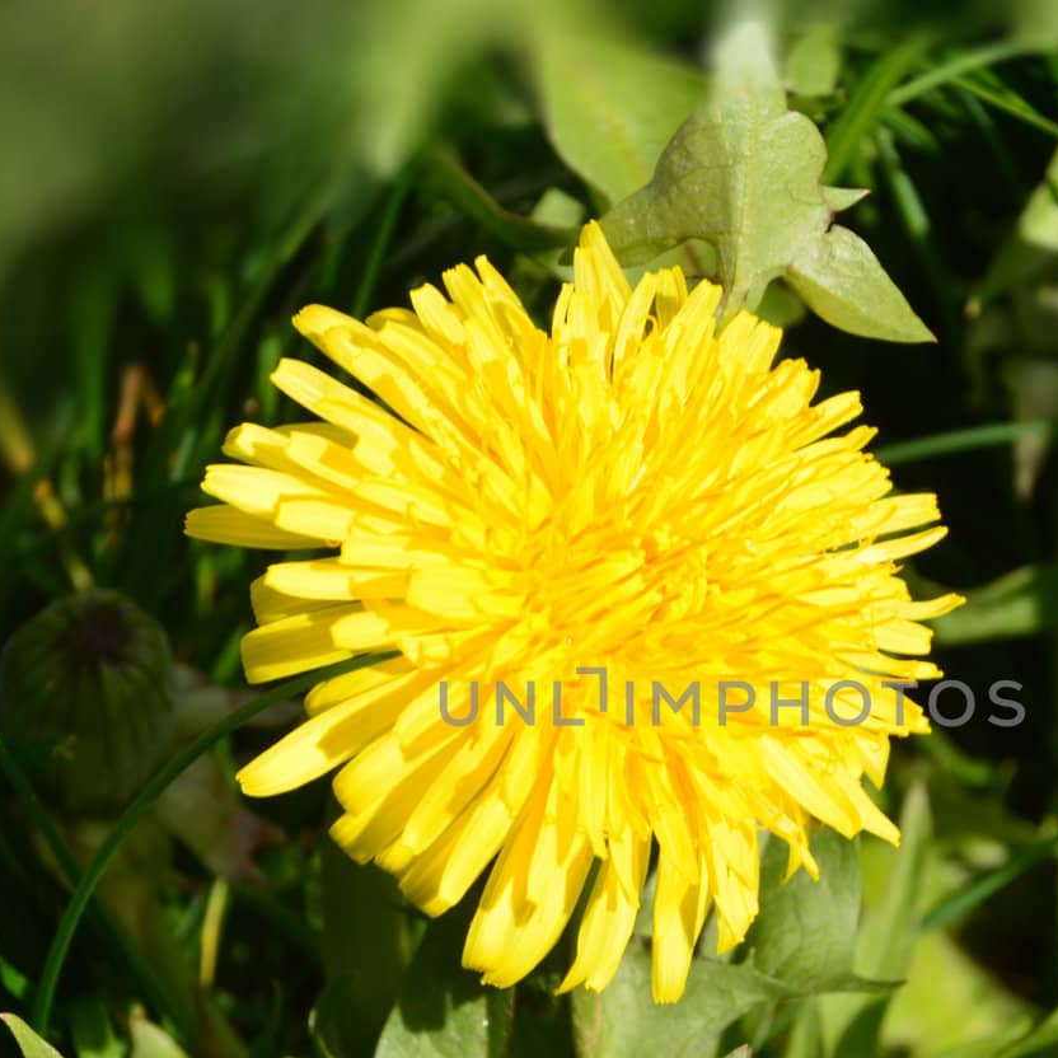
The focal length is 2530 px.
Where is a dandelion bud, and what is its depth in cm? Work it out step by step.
Location: (89, 696)
Edges: (73, 597), (109, 811)
Size in the image = sqrt((109 - 73)^2 + (811 - 597)^2) = 217 px
Physical size: about 1.3 cm
Depth = focal length * physical size / size in the image = 2530 * 1.3 / 217 = 15.2 cm
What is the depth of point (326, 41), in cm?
13.7
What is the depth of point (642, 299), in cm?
14.8
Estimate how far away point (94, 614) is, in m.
0.150
